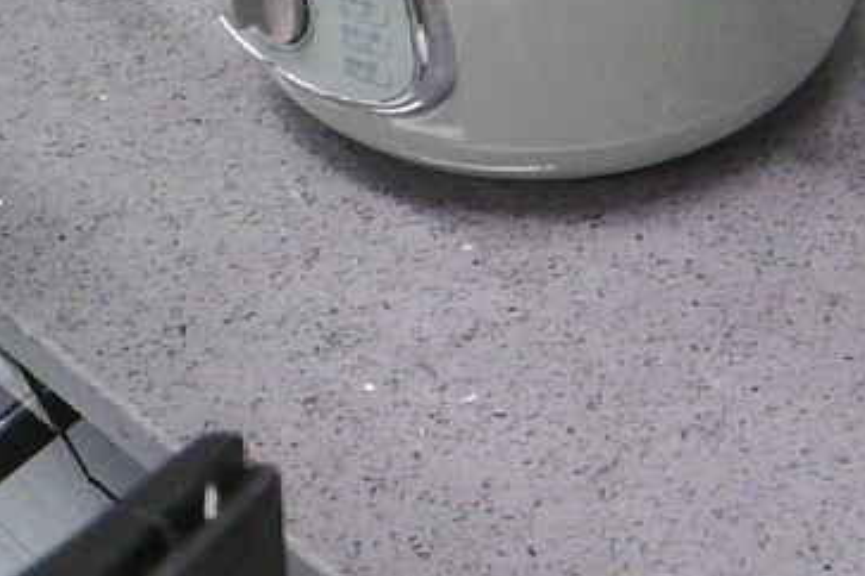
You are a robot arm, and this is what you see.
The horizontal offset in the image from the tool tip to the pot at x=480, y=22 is 4 cm to the left.
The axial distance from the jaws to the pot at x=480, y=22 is 25 cm.
